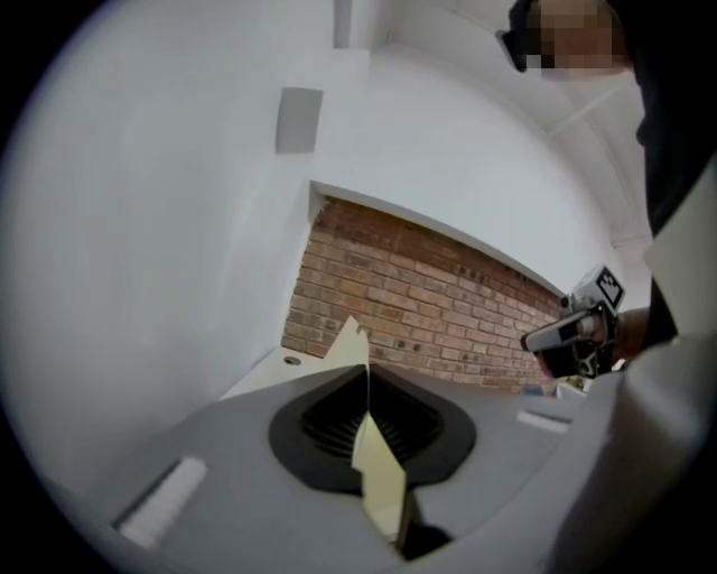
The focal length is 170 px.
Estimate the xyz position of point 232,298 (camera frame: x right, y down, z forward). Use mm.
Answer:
(-412, 44, 463)

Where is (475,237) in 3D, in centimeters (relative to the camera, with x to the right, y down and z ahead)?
(47.7, -20.0, 61.0)

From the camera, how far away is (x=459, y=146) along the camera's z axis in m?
0.612

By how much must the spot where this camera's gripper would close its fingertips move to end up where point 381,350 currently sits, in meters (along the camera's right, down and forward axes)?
(0.082, 0.236, 0.605)

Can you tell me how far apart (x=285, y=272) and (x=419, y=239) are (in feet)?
1.966

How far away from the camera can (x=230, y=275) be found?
0.464 m

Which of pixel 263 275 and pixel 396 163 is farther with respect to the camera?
pixel 396 163

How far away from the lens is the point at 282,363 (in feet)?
1.801

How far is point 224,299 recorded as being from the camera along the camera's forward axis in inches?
18.09

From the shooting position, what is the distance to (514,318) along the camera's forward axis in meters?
0.799

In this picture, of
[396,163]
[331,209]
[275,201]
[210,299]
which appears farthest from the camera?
[331,209]

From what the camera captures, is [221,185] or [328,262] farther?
[328,262]

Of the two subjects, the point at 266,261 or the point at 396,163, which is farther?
the point at 396,163

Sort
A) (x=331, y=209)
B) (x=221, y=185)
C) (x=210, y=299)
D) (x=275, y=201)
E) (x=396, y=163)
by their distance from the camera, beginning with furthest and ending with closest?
1. (x=331, y=209)
2. (x=396, y=163)
3. (x=275, y=201)
4. (x=210, y=299)
5. (x=221, y=185)

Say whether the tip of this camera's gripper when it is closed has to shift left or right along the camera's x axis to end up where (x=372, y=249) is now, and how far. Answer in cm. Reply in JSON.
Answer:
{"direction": "right", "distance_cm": 4.2}

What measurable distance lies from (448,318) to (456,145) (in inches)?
33.65

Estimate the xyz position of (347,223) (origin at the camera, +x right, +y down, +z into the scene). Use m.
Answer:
(-0.058, -0.271, 0.715)

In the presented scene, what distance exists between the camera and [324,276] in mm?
700

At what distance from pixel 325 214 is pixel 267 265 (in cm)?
36.3

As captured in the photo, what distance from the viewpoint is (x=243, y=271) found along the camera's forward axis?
18.52 inches

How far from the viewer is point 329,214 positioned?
2.325 ft

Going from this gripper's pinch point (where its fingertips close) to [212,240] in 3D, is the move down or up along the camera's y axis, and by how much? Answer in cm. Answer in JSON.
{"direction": "up", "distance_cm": 17.8}

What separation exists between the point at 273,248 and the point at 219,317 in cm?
29.9

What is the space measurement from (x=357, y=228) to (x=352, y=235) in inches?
1.74

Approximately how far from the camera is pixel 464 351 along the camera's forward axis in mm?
756

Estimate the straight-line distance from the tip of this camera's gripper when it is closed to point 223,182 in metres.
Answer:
0.550

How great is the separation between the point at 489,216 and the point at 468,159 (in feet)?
0.990
